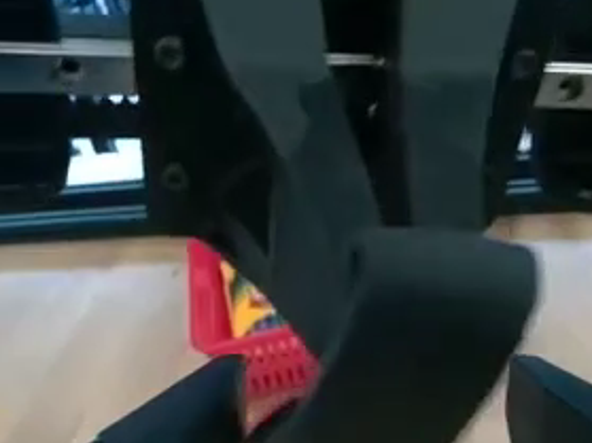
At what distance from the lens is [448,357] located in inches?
2.80

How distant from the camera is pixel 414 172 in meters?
0.096

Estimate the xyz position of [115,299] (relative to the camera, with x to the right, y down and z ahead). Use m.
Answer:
(-0.139, 0.061, 0.532)

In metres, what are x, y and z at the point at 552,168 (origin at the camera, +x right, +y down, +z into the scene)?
(0.062, -0.013, 0.165)

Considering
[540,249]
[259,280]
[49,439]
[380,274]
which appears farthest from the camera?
[540,249]

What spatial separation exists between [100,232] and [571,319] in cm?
40.1

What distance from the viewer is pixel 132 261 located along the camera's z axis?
577mm

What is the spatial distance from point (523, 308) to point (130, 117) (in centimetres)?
9.9

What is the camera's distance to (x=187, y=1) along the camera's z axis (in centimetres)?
11.3

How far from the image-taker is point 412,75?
109 millimetres

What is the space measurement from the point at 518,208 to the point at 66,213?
403 millimetres

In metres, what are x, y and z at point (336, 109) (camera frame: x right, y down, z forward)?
(0.006, -0.017, 0.103)

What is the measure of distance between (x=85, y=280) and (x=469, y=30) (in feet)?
1.635

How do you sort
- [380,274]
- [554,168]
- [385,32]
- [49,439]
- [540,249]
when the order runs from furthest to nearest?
1. [540,249]
2. [49,439]
3. [554,168]
4. [385,32]
5. [380,274]

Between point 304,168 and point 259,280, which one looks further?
point 259,280

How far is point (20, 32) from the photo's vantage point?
0.436 feet

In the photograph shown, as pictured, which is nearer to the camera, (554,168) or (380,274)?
(380,274)

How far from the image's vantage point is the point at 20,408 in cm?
44.4

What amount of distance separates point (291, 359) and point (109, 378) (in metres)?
0.136

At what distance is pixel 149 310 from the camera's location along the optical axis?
20.20 inches

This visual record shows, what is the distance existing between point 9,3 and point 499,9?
87mm

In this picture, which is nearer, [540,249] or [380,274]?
[380,274]

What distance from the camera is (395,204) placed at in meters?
0.104
